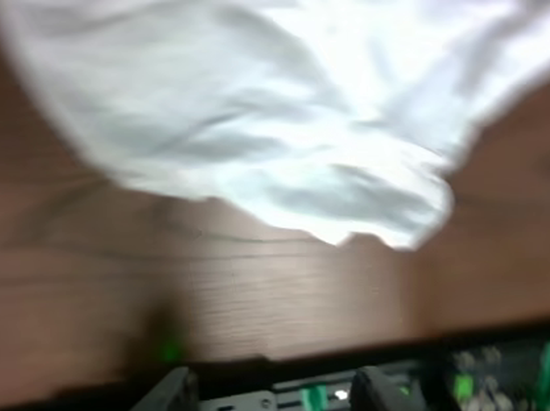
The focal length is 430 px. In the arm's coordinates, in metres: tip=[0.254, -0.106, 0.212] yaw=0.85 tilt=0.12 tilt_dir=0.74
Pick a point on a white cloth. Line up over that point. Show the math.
White cloth: at (301, 109)
Spot straight below the gripper: (236, 140)
Gap right in the picture: about 0.044 m
Gap up in the picture: about 0.021 m
Picture right, in the arm's axes = (cos(yaw), sin(yaw)) = (cos(0.85), sin(0.85)) = (0.660, 0.751)
Picture up, in the arm's axes = (-sin(yaw), cos(yaw)) = (-0.751, 0.660)
Move = gap right * picture right + gap up * picture up = 0.044 * (0.660, 0.751) + 0.021 * (-0.751, 0.660) = (0.013, 0.047) m
Target = tip + move = (0.254, -0.106) + (0.013, 0.047) = (0.267, -0.059) m
Length of the move = sqrt(0.013^2 + 0.047^2) = 0.049 m
Lined up to begin with (within 0.02 m)? 0.049 >= 0.02, so no
